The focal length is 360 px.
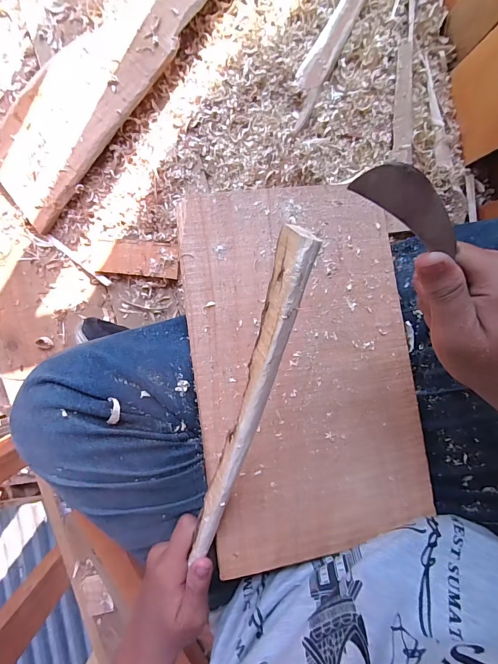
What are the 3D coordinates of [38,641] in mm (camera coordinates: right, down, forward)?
(-870, 1279, 1487)

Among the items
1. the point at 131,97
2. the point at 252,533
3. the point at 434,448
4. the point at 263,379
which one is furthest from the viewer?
the point at 131,97

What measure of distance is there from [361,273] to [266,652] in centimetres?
30.8

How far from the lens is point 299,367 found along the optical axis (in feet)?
1.041

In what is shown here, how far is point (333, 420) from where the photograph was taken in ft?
1.051

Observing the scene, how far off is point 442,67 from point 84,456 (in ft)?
1.946

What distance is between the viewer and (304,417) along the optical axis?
1.035ft

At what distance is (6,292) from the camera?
0.515 m

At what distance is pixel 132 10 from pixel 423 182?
1.691 feet

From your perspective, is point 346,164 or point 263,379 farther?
point 346,164

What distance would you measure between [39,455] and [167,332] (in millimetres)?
148

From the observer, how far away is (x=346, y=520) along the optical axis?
0.313 m

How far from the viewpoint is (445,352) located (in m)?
0.210

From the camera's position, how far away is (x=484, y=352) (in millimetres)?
195

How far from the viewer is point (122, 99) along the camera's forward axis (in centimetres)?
45.2

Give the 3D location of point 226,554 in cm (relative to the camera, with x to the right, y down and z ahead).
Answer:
(-1.9, 18.3, 29.5)

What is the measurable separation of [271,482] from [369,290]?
0.195m

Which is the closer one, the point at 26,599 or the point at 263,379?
the point at 263,379

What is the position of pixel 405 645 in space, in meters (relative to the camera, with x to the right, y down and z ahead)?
(0.105, 0.210, 0.240)

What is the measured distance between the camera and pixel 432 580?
0.282 meters

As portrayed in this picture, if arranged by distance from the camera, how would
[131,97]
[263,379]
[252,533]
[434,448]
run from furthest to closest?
1. [131,97]
2. [434,448]
3. [252,533]
4. [263,379]

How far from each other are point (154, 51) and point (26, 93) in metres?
0.174
